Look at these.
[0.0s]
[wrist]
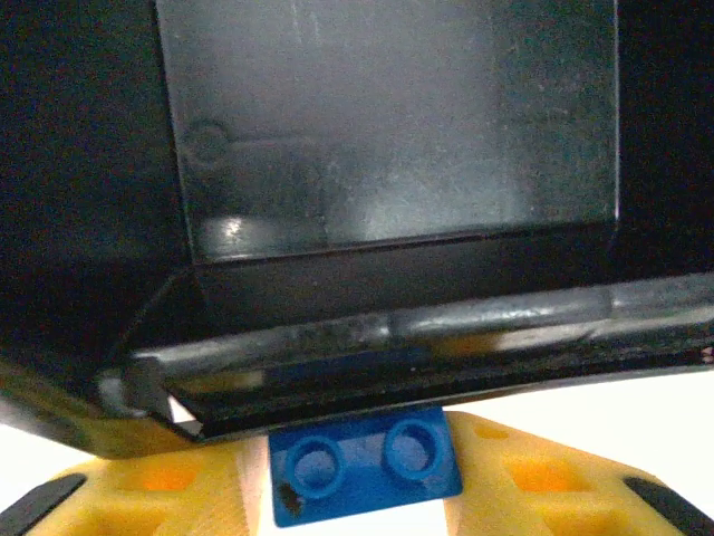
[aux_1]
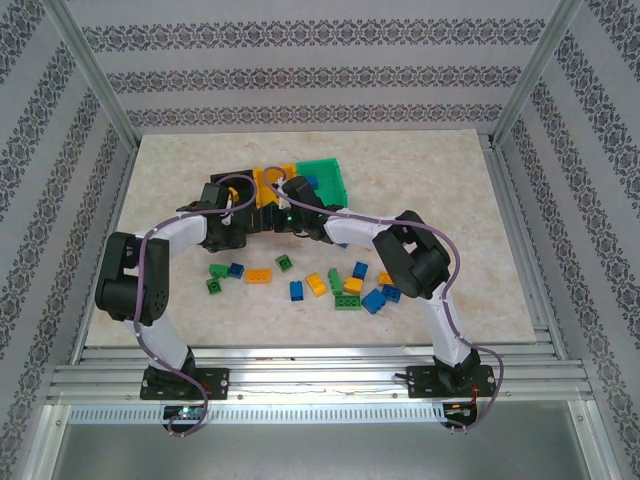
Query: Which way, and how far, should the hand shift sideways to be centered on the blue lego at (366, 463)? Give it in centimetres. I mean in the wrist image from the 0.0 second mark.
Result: 0.2 cm right
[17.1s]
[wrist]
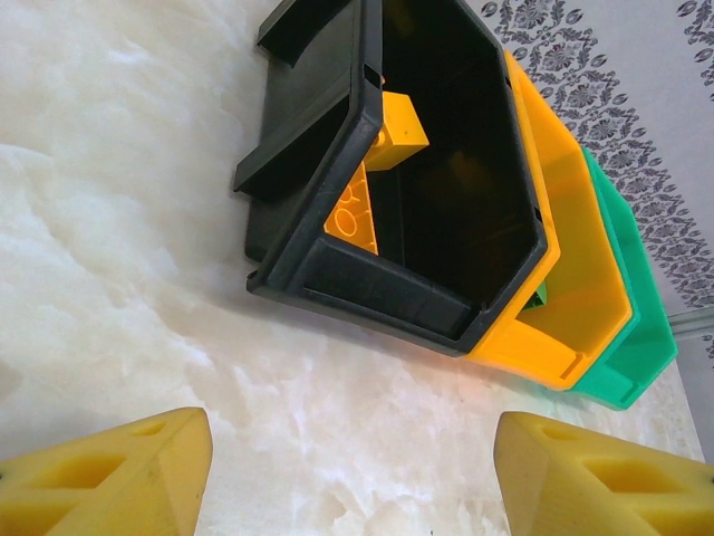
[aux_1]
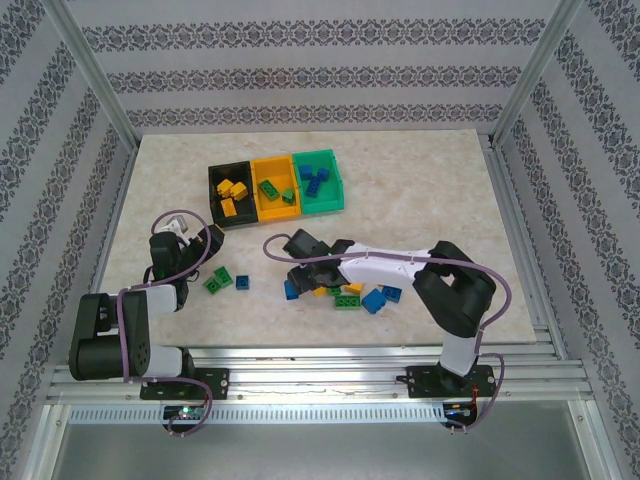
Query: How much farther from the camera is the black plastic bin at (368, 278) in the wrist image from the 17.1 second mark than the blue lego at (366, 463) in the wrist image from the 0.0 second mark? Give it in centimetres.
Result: 9.4 cm
